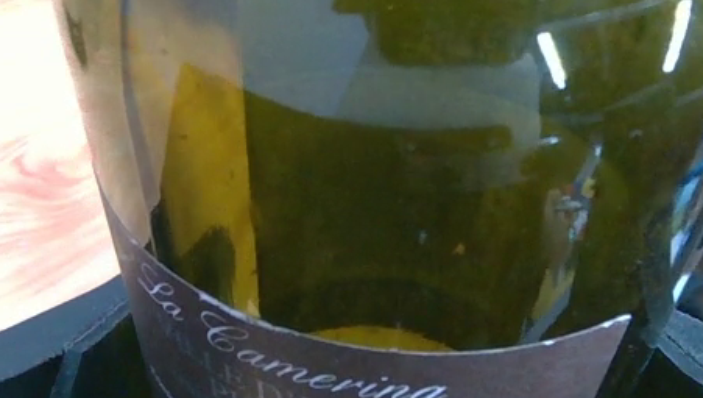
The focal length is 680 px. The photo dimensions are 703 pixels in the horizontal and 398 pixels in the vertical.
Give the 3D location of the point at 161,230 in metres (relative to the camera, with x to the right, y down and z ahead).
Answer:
(-0.018, 0.003, 0.067)

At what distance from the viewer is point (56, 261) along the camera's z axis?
40.0 cm

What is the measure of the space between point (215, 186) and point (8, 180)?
0.393 m

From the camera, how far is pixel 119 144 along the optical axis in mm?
66

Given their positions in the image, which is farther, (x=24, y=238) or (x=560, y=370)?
(x=24, y=238)

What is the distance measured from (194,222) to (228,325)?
0.037ft

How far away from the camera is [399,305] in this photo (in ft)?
0.203

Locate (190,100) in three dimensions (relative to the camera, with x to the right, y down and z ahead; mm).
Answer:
(-14, -9, 59)

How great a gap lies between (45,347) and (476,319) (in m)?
0.057

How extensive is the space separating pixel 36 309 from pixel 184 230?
361mm

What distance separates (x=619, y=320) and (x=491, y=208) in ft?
0.076

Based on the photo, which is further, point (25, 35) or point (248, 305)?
point (25, 35)

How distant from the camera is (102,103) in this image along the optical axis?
6.6 centimetres

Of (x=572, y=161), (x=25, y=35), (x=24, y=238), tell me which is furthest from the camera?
(x=25, y=35)

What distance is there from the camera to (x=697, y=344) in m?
0.090

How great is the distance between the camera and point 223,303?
67mm

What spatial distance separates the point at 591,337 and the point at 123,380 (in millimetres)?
69

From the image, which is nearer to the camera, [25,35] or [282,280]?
[282,280]

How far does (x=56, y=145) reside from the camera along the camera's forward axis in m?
0.428

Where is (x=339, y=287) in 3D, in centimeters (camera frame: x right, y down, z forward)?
(-0.1, 0.8, 6.2)

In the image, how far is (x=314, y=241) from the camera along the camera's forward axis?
6.0cm

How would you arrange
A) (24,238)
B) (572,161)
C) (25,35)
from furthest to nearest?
(25,35)
(24,238)
(572,161)

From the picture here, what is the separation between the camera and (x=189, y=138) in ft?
0.198
